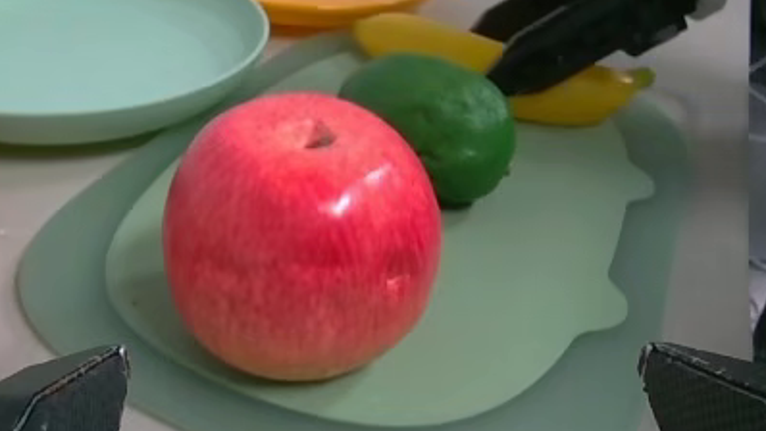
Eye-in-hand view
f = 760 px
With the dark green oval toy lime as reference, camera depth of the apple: closer.
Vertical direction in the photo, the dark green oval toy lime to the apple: down.
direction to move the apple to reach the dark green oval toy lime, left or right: right
